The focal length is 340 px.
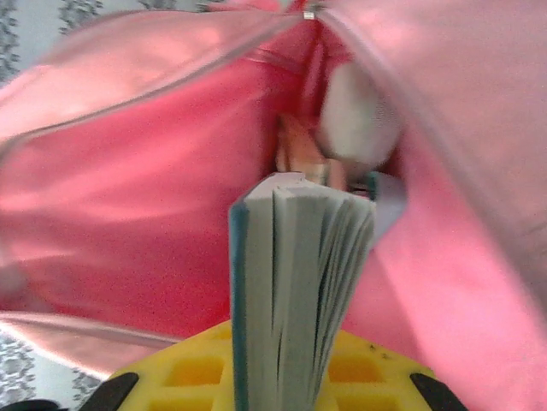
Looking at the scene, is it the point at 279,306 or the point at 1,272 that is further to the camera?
the point at 1,272

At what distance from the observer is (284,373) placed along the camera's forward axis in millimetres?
54

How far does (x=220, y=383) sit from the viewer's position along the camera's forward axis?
6.2 cm

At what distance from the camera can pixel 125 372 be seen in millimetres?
65

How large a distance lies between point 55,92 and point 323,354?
0.209 metres

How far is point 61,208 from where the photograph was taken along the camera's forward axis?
0.646ft

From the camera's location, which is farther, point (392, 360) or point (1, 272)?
point (1, 272)

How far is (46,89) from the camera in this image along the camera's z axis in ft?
0.617

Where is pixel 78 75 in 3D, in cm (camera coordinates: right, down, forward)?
(-11.4, -7.5, 19.2)

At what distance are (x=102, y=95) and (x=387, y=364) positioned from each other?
0.203 meters

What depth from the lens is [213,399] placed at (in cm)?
5.7

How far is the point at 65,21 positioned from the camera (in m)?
0.616

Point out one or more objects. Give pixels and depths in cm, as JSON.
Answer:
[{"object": "notebook", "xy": [295, 274], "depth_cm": 5.3}]

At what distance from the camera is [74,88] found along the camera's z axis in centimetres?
19.1

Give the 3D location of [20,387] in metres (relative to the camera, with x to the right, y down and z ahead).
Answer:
(-0.466, 0.332, 0.606)

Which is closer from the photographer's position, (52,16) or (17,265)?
(17,265)

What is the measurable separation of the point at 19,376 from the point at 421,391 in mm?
788

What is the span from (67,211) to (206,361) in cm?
17.1
